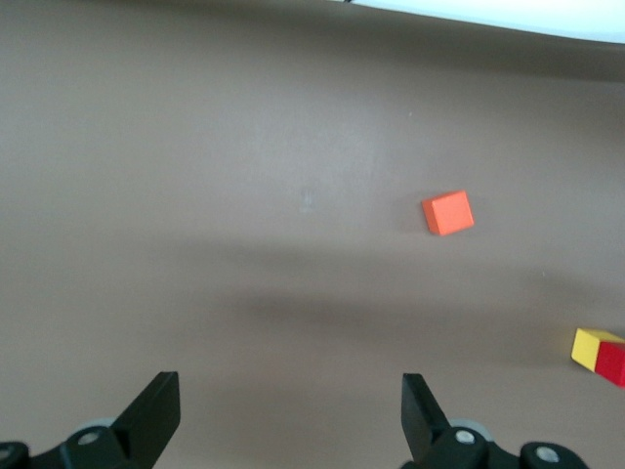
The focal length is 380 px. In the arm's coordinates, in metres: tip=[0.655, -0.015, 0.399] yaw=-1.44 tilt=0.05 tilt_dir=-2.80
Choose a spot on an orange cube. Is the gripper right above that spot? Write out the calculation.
Orange cube: pixel (447, 210)
Spot straight below the gripper: (305, 242)
Offset right in the image ≈ 0.195 m
Offset up in the image ≈ 0.048 m
Image right, in the arm's axes = (cos(yaw), sin(yaw)) = (cos(-1.44), sin(-1.44)) = (0.130, -0.991)
Image up, in the arm's axes = (-sin(yaw), cos(yaw)) = (0.991, 0.130)
Move = offset right × image right + offset up × image up = 0.195 × (0.130, -0.991) + 0.048 × (0.991, 0.130) = (0.073, -0.187) m
Target = tip + move = (0.655, -0.015) + (0.073, -0.187) = (0.728, -0.202) m
Length of the move = √(0.073² + (-0.187)²) = 0.201 m
Lined up (within 0.02 m)? 0.201 ≥ 0.02, so no
